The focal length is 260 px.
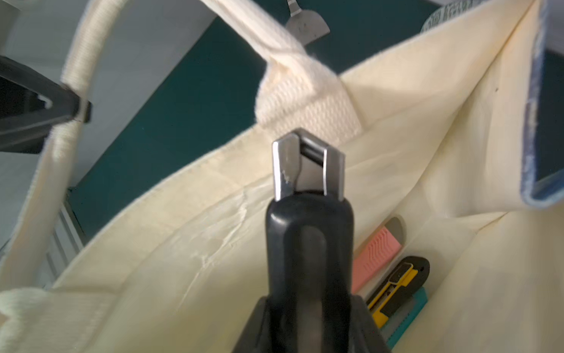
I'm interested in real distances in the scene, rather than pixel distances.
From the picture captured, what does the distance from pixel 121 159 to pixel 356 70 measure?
61.9cm

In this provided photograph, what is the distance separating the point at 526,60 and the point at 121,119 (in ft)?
2.266

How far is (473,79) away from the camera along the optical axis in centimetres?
10.5

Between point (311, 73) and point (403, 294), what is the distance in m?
0.307

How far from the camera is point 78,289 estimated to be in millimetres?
140

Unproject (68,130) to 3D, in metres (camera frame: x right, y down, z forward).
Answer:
(-0.148, -0.030, 0.190)

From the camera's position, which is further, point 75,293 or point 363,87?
point 75,293

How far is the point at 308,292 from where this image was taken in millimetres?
71

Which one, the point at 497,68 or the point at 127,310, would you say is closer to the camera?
the point at 497,68

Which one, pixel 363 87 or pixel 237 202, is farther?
pixel 237 202

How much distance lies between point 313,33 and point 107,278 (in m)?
0.482

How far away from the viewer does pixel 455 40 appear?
8.5 cm

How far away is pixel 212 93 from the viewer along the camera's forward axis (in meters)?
0.541

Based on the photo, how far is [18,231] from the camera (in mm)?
147

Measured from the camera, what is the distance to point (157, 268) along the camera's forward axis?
0.530 feet

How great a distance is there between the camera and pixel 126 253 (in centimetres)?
14.3

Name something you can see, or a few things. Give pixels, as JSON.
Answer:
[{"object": "art knife", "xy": [308, 236]}]

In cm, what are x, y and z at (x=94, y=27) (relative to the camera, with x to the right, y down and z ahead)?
(-12.9, -9.7, 18.5)
